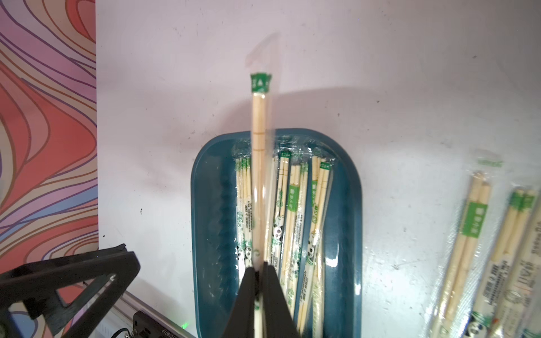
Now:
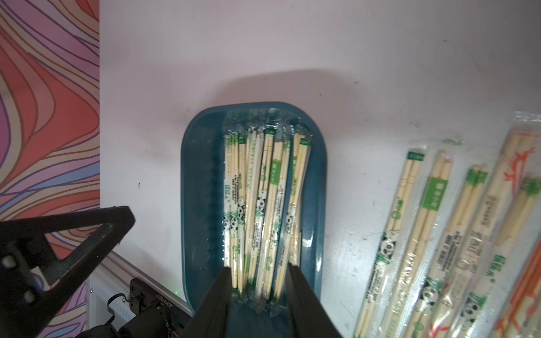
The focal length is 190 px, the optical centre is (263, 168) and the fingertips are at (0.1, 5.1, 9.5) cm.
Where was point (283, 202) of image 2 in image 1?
[303, 229]
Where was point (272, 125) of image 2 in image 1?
[287, 147]
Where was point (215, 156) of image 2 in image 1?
[225, 181]
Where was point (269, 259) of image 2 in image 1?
[290, 291]
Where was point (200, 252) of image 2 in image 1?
[213, 286]
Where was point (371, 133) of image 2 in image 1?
[398, 154]
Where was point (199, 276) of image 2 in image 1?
[212, 313]
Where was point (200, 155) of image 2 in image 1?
[210, 182]
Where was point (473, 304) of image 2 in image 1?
out of view
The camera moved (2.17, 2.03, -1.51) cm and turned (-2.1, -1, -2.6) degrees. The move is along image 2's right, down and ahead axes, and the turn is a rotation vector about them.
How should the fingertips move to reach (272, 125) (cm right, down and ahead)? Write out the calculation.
Same point in image 1: (287, 147)
Lens distortion: small
Without the rotation = (287, 147) rotated by (2.1, 1, 2.6) degrees = (292, 141)
Disparity in x = 292 - 272 = 20 px
Pixels from centre = 292 - 263 = 29 px
Depth = (focal length * move right - pixels from centre * move ahead) / disparity = (190 * 2.17 - 29 * (-1.51)) / 20 = (412.3 - (-43.79)) / 20 = 456.09 / 20 = 22.8 cm
Right of the camera ≈ 1.1 cm
Down from the camera ≈ -4.9 cm
Offset = (right, down, depth) - fingertips = (1.1, -4.9, 22.8) - (0.1, 5.1, 9.5) = (1.0, -10.0, 13.3) cm
Between the fingers? no
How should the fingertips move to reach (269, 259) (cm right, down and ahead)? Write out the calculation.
Same point in image 1: (290, 291)
Lens distortion: small
Without the rotation = (290, 291) rotated by (2.1, 1, 2.6) degrees = (287, 283)
Disparity in y = 283 - 259 = 24 px
Pixels from centre = 283 - 168 = 115 px
Depth = (focal length * move down - pixels from centre * move ahead) / disparity = (190 * 2.03 - 115 * (-1.51)) / 24 = (385.7 - (-173.65)) / 24 = 559.35 / 24 = 23.3 cm
Right of the camera ≈ 0.8 cm
Down from the camera ≈ 10.4 cm
Offset = (right, down, depth) - fingertips = (0.8, 10.4, 23.3) - (0.1, 5.1, 9.5) = (0.7, 5.3, 13.8) cm
Between the fingers? no
